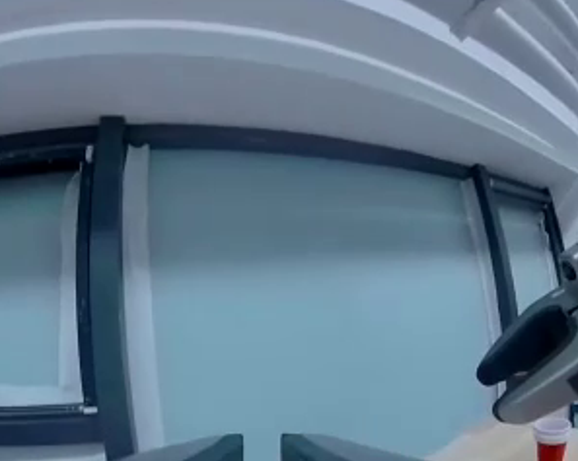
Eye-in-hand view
Along the optical axis, the spot at pixel column 382, row 294 is offset behind the spot at pixel column 216, row 251 by 15.8 centimeters.
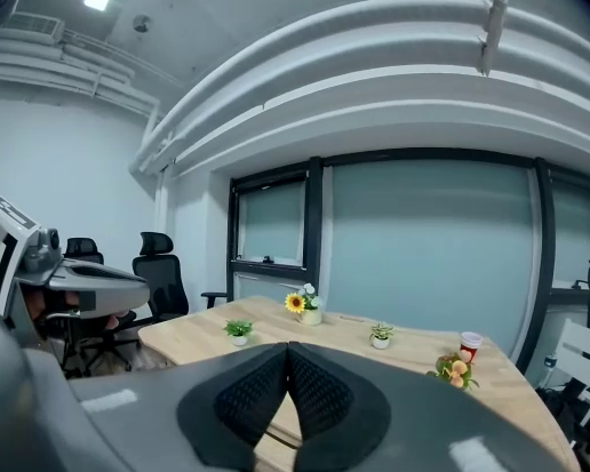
Along the optical axis, the spot at pixel column 399, row 164 is offset behind the spot at pixel column 200, row 341 by 55.7 centimeters.
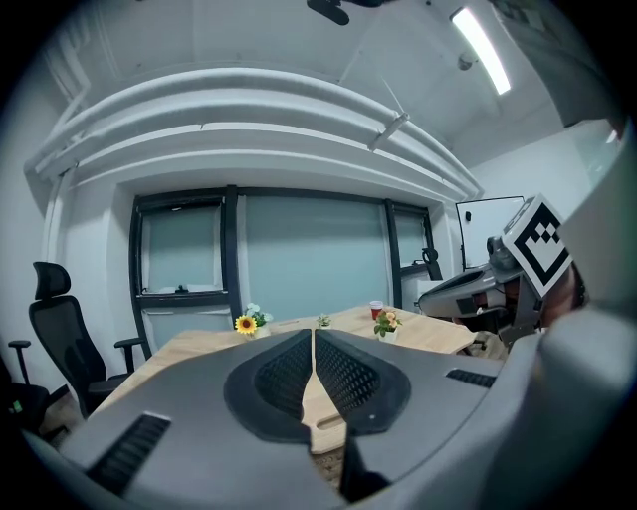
Along the optical axis, the spot at pixel column 303, row 205 is offset behind the spot at pixel column 206, row 271 by 31.4 centimeters.
